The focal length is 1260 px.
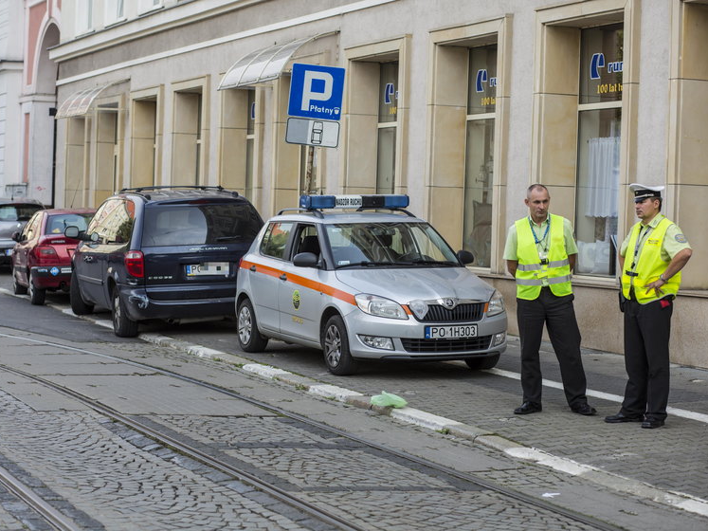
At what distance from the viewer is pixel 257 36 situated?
24166mm

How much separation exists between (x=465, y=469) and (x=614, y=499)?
1.02 m

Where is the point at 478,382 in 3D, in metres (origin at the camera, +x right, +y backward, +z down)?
(1.16, -11.78, 1.10)

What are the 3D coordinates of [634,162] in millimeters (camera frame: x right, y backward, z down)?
(3207, -14416, -1176)

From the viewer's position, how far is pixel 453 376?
39.7ft

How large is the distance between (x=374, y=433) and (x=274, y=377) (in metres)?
2.95

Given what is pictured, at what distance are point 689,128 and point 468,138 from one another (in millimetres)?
5361

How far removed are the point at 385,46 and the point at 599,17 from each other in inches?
199

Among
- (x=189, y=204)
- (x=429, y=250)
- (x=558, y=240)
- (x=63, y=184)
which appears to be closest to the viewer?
(x=558, y=240)

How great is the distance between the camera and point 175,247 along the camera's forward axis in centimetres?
1511

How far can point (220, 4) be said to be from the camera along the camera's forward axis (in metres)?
25.5

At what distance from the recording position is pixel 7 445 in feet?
26.8

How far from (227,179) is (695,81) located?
13.8 meters

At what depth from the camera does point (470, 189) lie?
18617 millimetres

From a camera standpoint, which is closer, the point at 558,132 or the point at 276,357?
the point at 276,357

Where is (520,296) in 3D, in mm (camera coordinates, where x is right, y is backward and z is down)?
(1320, -9970, 244)

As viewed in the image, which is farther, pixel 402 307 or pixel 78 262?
pixel 78 262

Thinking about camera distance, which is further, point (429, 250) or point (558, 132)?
point (558, 132)

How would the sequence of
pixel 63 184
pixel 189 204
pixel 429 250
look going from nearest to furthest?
1. pixel 429 250
2. pixel 189 204
3. pixel 63 184

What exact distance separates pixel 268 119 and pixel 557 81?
9109 millimetres

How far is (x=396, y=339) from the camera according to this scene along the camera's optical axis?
11.5 meters

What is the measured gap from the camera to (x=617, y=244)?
1507 centimetres

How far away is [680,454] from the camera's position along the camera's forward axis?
8.45m
